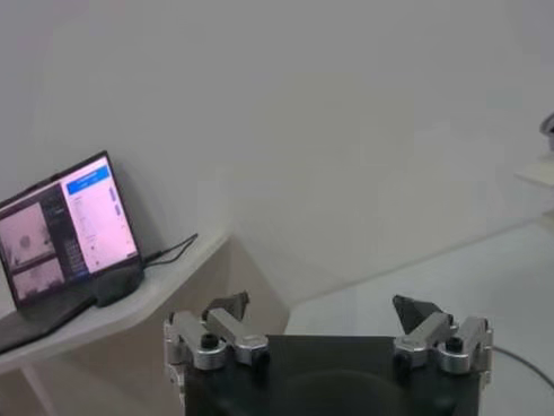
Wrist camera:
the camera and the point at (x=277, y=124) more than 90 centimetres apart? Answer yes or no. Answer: no
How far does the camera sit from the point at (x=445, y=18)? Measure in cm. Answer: 59.9 centimetres
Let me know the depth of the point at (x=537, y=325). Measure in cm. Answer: 42.4 centimetres
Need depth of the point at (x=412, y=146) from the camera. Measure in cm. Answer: 66.5 centimetres
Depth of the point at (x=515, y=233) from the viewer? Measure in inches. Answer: 25.2 inches
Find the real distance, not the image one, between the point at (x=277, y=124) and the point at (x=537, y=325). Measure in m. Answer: 0.520 metres
